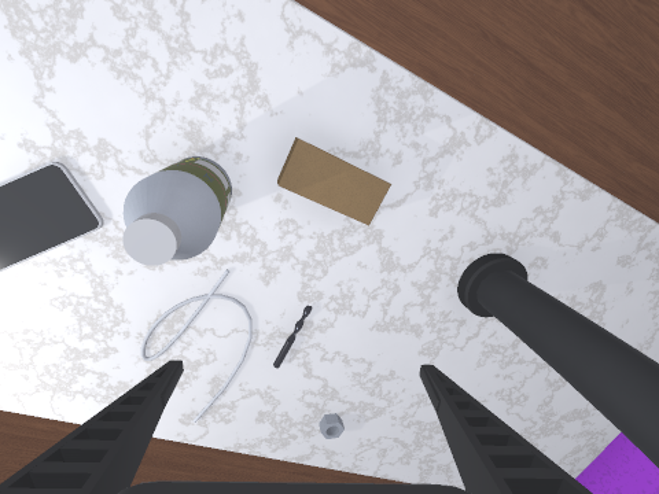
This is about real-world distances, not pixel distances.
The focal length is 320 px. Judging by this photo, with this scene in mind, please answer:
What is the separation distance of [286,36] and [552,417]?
0.733 m

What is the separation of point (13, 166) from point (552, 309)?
556 millimetres

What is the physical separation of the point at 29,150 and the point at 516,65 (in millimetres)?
1399

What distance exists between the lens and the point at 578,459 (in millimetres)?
663

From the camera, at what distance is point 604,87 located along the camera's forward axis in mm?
1261

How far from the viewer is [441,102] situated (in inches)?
13.83

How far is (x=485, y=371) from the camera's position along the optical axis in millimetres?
520

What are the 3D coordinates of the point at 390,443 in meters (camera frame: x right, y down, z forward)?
(0.101, 0.332, 0.544)

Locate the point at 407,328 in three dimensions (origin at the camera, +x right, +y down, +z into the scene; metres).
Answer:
(0.108, 0.116, 0.458)

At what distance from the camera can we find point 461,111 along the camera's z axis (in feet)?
1.180

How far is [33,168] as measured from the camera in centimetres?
29.4

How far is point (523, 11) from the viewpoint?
1.104 meters

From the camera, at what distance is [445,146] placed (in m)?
0.370

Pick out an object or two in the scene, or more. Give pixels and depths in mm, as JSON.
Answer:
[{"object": "bottle", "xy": [176, 207], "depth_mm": 203}, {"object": "nut", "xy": [331, 430], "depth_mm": 495}, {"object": "phone", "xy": [13, 221], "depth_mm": 300}, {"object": "box", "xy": [332, 181], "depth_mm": 326}]
